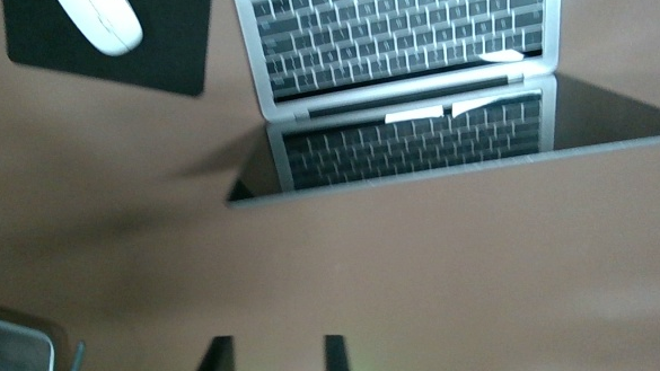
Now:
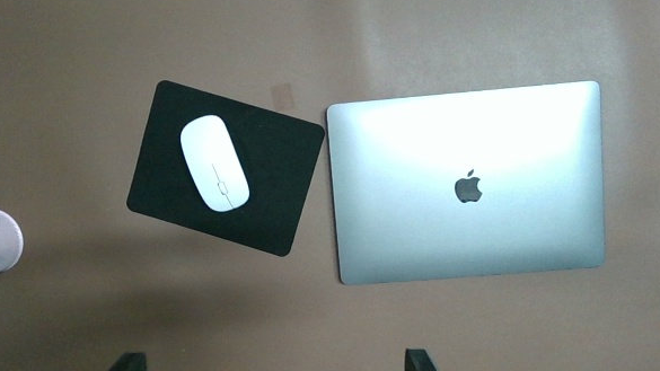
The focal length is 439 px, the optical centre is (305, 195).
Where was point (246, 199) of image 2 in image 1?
[140, 35]
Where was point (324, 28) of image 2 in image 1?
out of view
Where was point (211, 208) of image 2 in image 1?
[103, 51]
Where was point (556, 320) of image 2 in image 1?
hidden
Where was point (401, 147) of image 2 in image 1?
out of view
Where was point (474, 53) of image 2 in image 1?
out of view
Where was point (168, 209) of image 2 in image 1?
[57, 57]
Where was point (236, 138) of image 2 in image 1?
out of view
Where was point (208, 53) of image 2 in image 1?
out of view
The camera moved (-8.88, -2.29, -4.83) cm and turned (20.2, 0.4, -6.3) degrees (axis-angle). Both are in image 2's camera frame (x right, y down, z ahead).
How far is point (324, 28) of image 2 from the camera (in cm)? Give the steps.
Match in image 1: out of view, so can't triangulate
Estimated depth: about 49.4 cm
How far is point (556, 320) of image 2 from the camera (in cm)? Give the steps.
Match in image 1: hidden, so can't triangulate
Estimated depth: about 51.2 cm
